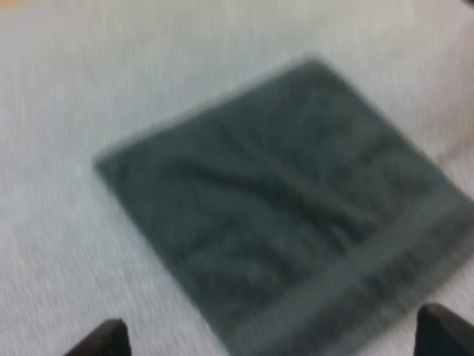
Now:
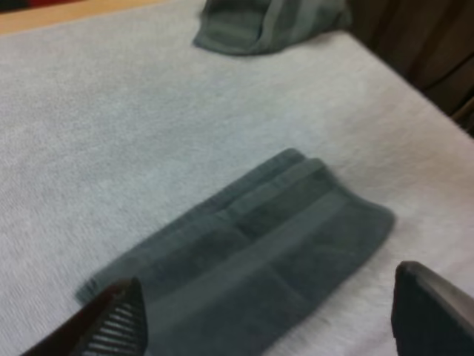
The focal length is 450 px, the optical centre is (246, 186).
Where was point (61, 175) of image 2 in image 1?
[94, 118]
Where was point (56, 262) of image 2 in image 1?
[99, 203]
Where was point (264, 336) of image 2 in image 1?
[288, 263]
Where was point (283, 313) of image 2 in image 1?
[307, 241]
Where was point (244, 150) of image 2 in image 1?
[269, 75]
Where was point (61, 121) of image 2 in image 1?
[88, 60]
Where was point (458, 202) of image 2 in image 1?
out of view
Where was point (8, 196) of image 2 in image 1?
[49, 144]
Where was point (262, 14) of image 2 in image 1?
out of view
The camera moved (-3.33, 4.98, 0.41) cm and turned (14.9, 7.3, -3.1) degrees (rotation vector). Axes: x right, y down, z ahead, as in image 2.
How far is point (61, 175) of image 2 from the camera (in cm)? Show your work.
Same point in image 1: (94, 118)
Lens distortion: small
Without the rotation = (94, 118) rotated by (-14.9, -7.3, 3.1) degrees = (29, 225)
Parallax in y = 225 − 175 = 50 px
Pixels from centre = 225 − 186 = 39 px
Depth = (focal length × move down − pixels from centre × move ahead) ÷ parallax = (450 × 4.98 − 39 × 0.41) ÷ 50 = (2241 − 15.99) ÷ 50 = 2225.01 ÷ 50 = 44.5 cm
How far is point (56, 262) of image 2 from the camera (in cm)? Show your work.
Same point in image 1: (99, 203)
Lens distortion: small
Without the rotation = (99, 203) rotated by (-14.9, -7.3, 3.1) degrees = (20, 318)
Parallax in y = 318 − 262 = 56 px
Pixels from centre = 318 − 186 = 132 px
Depth = (focal length × move down − pixels from centre × move ahead) ÷ parallax = (450 × 4.98 − 132 × 0.41) ÷ 56 = (2241 − 54.12) ÷ 56 = 2186.88 ÷ 56 = 39.1 cm
